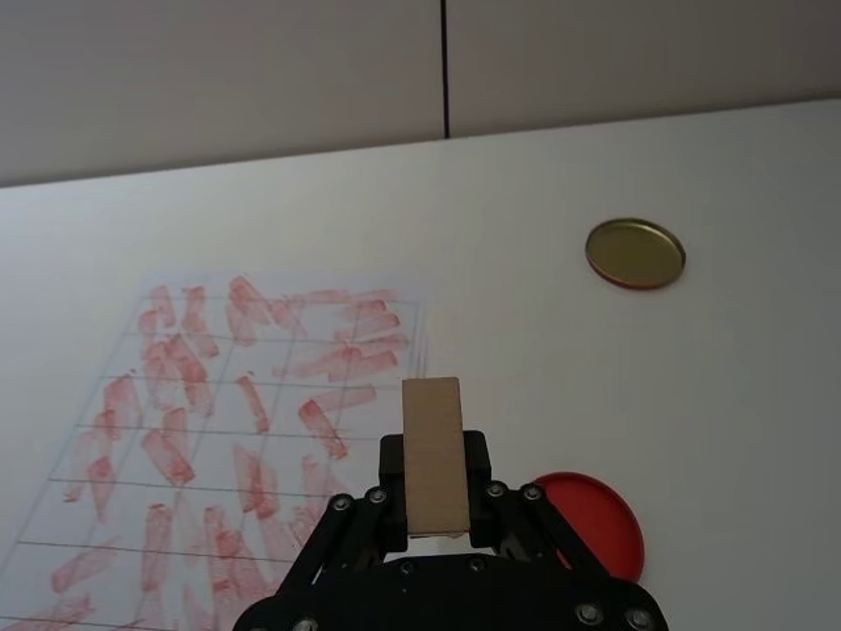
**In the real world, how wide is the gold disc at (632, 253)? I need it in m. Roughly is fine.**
Looks like 0.06 m.

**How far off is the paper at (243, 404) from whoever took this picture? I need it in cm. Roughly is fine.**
I'd say 30 cm.

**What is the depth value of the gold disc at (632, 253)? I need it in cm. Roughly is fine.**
I'd say 35 cm.

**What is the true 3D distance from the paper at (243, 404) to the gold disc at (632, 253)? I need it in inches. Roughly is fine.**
I'd say 11 in.

